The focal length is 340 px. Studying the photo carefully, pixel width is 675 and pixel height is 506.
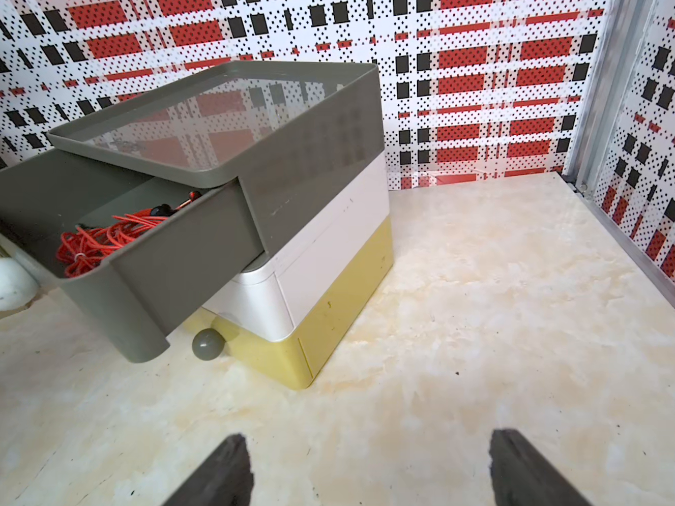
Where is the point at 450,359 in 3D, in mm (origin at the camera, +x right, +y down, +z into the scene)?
(116, 101, 334)

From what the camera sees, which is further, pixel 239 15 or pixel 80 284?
pixel 239 15

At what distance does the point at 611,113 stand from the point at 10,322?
869mm

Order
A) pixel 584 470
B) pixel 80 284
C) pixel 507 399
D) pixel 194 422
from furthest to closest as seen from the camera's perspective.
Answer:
pixel 194 422
pixel 507 399
pixel 584 470
pixel 80 284

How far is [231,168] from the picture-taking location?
209 mm

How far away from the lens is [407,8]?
45.3cm

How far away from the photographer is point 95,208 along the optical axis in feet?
1.09

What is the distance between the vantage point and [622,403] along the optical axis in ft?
0.90

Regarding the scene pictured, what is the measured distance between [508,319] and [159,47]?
56.1cm

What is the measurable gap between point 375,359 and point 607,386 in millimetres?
215

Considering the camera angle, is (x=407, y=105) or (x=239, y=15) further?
(x=407, y=105)

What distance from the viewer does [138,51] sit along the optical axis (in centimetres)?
50.5

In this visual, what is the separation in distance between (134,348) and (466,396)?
266mm

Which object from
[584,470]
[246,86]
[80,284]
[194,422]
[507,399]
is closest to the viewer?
[80,284]

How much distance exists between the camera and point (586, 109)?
0.50 metres

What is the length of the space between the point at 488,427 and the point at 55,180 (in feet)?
1.35

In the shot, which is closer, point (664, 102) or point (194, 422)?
point (194, 422)

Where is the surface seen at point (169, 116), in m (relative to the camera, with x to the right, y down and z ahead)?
(-0.144, -0.110, 0.315)

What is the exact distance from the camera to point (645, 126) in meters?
0.41

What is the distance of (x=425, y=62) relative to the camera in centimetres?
48.9

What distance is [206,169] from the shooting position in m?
0.20

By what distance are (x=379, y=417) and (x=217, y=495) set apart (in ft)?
0.82

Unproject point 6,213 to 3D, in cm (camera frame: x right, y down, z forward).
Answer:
(-25.4, -2.7, 28.9)
